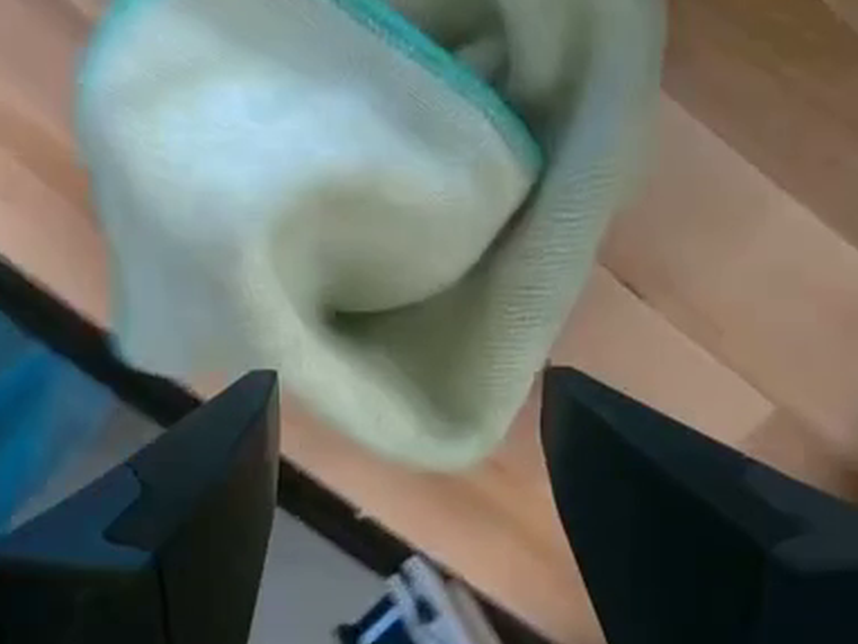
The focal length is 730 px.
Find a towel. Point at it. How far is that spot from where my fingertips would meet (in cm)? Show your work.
Where the fingertips would meet: pixel (412, 400), depth ≈ 10.9 cm
Towel: pixel (372, 68), depth ≈ 16.6 cm
Forward = object depth - fingertip depth = 16.6 - 10.9 = 5.7 cm
Right of the fingertips ≈ -0.4 cm
Down from the fingertips ≈ -6.6 cm
Straight-line distance = sqrt(forward^2 + right^2 + down^2) = sqrt(5.7^2 + (-0.4)^2 + (-6.6)^2) = 8.7 cm
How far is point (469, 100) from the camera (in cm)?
16.2
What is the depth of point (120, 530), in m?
0.061
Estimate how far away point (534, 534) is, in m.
0.278
